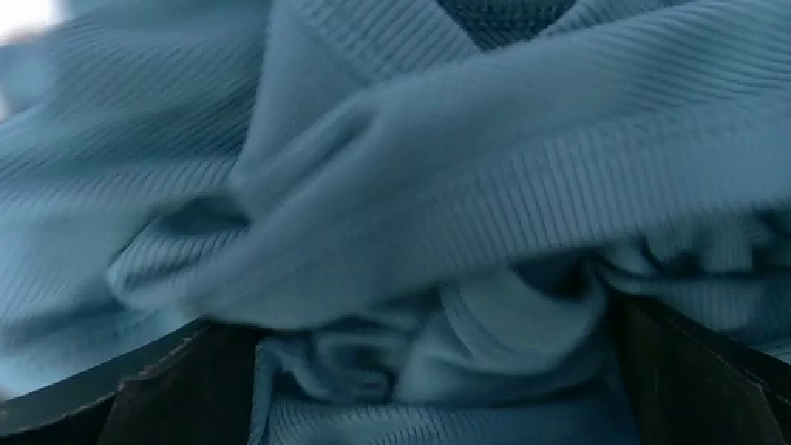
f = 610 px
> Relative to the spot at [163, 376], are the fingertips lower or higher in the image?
higher
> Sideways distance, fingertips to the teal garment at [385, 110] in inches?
left by 0.3 in
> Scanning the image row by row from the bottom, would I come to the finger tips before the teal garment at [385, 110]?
yes
